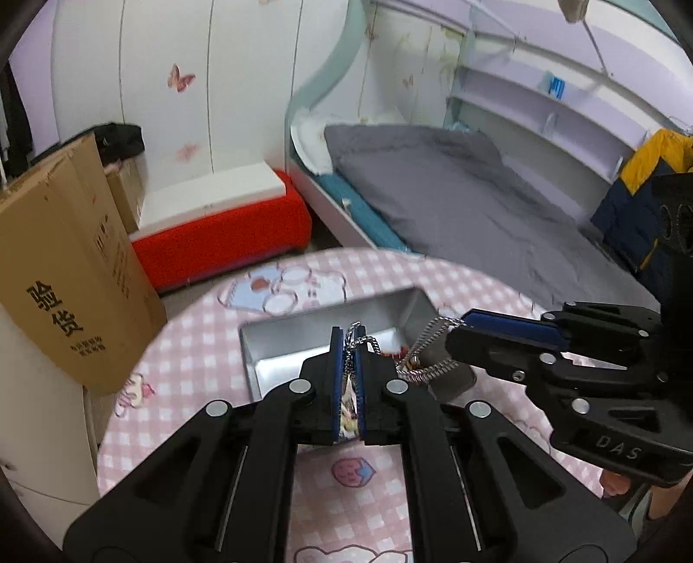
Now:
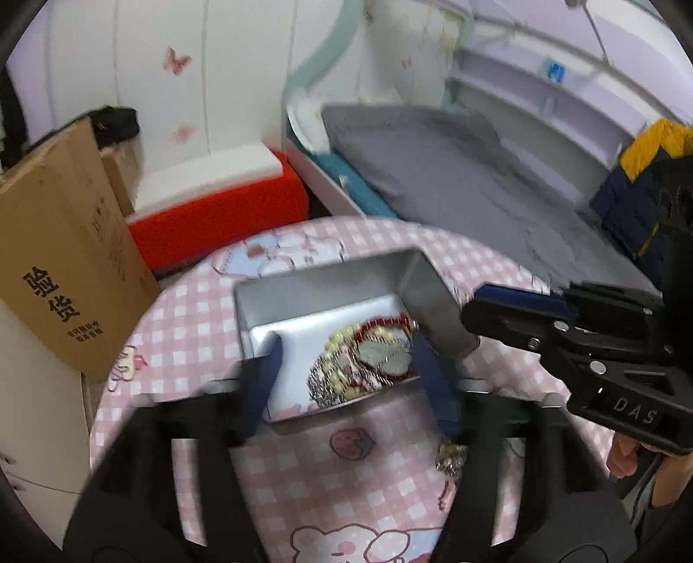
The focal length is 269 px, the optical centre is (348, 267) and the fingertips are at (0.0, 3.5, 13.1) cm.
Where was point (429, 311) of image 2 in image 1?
[429, 345]
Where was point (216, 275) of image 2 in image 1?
[221, 307]
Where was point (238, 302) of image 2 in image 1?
[243, 343]
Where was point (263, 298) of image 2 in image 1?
[267, 334]
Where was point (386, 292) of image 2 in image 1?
[388, 326]
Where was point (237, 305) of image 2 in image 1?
[242, 341]
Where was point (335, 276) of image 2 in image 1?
[338, 312]
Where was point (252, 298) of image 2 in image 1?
[257, 336]
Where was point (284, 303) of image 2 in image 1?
[289, 338]
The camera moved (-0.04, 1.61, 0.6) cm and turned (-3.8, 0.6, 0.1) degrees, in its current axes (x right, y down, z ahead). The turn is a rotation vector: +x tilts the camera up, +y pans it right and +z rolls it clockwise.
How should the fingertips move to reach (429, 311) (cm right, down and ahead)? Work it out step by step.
In image 1: (429, 345)
Lens distortion: too large to triangulate
Depth by eye ≈ 20.8 cm
Right of the camera ≈ 6.5 cm
Down from the camera ≈ 3.6 cm
From the fingertips = (right, down, depth) - fingertips = (6.5, 3.6, 20.8) - (0.0, 3.5, 13.1) = (6.5, 0.1, 7.7) cm
Between the fingers? no
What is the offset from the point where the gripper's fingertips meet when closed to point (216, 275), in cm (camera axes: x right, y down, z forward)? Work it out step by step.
In image 1: (221, 307)
Lens distortion: too large to triangulate
Depth by eye ≈ 24.2 cm
Right of the camera ≈ -13.0 cm
Down from the camera ≈ 0.8 cm
From the fingertips = (right, down, depth) - fingertips = (-13.0, 0.8, 24.2) - (0.0, 3.5, 13.1) = (-13.0, -2.7, 11.1) cm
Between the fingers? no
